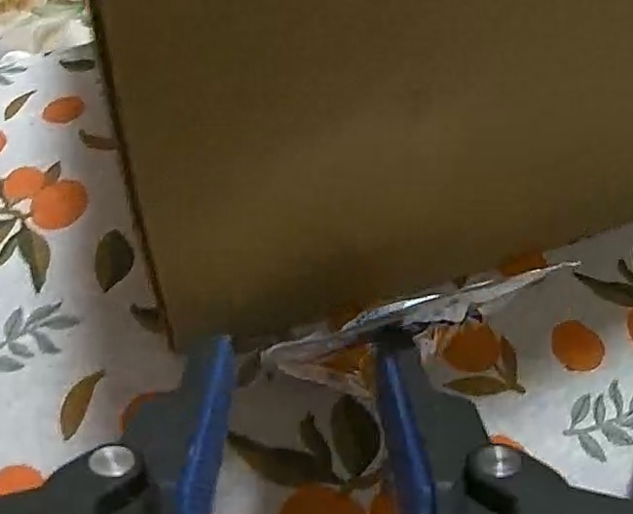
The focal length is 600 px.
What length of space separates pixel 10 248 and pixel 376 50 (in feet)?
0.513

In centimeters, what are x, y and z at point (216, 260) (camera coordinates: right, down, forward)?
(-2.5, 0.1, 14.6)

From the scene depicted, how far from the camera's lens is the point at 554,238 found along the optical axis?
0.673ft

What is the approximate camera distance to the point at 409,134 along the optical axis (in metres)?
0.133

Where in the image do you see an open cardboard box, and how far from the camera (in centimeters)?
(458, 131), 13.8 centimeters

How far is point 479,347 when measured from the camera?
185mm

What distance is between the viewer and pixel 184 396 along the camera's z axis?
0.098 m

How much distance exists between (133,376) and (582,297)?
0.502 feet

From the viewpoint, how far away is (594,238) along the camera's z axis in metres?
0.217

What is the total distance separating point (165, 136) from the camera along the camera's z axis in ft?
0.364

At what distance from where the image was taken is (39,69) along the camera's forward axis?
0.269 m

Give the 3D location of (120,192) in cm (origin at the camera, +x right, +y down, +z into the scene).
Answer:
(-7.5, -2.4, 22.0)

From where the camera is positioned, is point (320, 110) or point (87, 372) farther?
point (87, 372)

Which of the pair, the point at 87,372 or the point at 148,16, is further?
the point at 87,372

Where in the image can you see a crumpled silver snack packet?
(438,312)

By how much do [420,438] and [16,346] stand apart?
5.54 inches

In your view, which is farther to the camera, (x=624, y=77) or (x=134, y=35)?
(x=624, y=77)

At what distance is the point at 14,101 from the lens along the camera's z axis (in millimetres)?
253

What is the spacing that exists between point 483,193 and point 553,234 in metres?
0.057
